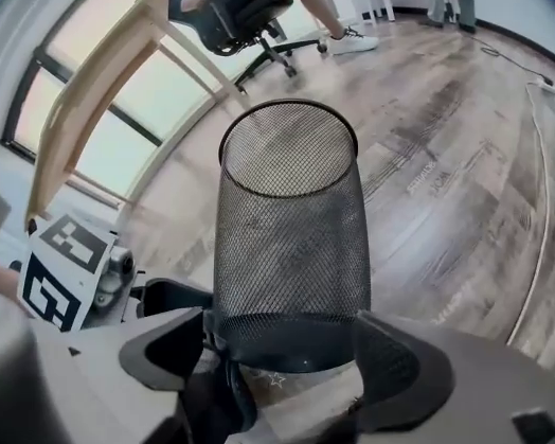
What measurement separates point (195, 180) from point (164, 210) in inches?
10.44

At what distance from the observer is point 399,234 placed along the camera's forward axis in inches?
9.70

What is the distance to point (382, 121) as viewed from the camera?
0.36m

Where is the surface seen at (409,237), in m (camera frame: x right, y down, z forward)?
(0.234, 0.024, 0.236)

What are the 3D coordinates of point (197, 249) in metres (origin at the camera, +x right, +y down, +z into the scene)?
(-0.262, 0.087, 0.484)

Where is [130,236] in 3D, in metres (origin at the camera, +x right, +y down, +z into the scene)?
(-1.125, 0.092, 0.968)

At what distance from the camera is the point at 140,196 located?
1.25 m

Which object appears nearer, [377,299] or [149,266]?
[377,299]

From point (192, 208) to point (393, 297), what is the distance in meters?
0.69

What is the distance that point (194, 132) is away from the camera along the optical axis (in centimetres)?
108.7

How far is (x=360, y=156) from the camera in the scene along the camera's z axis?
0.35m

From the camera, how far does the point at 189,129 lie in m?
1.20

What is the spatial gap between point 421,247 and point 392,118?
360 mm

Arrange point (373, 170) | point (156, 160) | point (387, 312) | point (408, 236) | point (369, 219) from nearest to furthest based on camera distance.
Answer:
point (387, 312), point (408, 236), point (369, 219), point (373, 170), point (156, 160)

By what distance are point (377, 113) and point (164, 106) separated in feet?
5.77

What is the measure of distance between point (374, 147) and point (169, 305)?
19.61 inches

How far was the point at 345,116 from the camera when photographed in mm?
425

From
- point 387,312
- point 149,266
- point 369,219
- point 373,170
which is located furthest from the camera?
point 149,266

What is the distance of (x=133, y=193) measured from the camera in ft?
3.99

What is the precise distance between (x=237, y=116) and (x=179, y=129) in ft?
2.38

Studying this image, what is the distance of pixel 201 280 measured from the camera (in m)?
0.42

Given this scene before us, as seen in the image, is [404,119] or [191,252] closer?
[404,119]

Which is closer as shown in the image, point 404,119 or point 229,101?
point 404,119
